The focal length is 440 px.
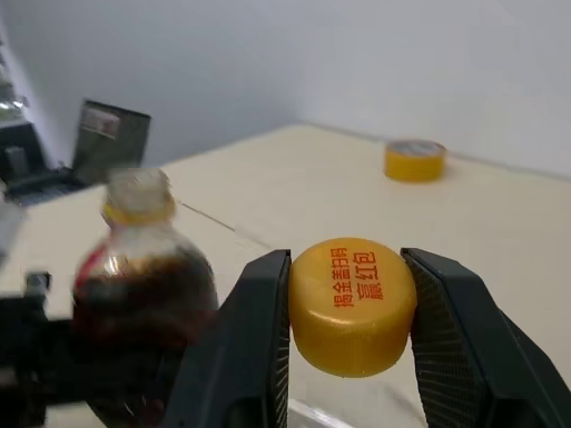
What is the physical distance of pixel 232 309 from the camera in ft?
0.238

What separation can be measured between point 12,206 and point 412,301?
180 mm

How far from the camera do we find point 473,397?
0.060 meters

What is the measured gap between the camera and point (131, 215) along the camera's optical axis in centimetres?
20.0

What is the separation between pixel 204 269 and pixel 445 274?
0.546 ft

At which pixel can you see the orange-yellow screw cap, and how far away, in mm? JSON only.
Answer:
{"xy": [351, 305], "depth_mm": 84}

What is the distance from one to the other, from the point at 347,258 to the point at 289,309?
0.055 ft

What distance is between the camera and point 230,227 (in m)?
0.529

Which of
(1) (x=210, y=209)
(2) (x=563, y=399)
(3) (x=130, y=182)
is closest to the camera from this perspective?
(2) (x=563, y=399)

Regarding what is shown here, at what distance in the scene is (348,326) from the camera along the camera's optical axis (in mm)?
80

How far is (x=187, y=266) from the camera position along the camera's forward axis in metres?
0.218

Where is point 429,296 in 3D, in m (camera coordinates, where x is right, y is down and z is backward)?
(0.027, 0.016, -0.081)

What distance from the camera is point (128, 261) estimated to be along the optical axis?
0.203 metres

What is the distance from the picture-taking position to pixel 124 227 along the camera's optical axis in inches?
8.01

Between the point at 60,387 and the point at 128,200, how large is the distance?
0.089 m

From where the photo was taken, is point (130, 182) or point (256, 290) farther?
point (130, 182)

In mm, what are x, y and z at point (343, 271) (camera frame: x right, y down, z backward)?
(12, 12, -91)

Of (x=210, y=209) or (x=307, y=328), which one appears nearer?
(x=307, y=328)
